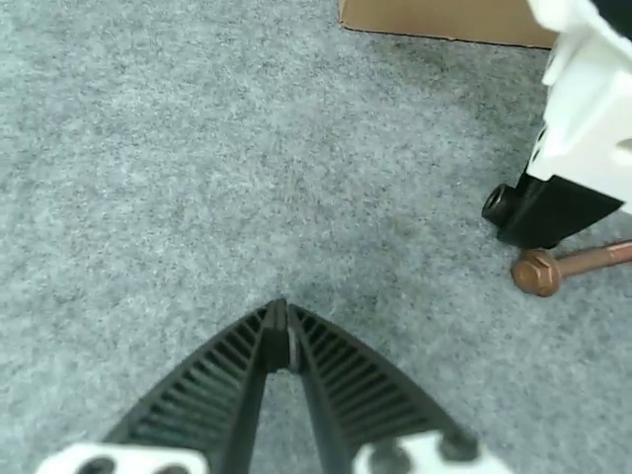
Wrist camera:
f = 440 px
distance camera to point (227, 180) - 7.9 inches
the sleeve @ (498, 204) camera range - 7.8 inches
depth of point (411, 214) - 8.2 inches
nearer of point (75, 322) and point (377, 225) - point (75, 322)
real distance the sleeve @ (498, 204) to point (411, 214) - 1.5 inches
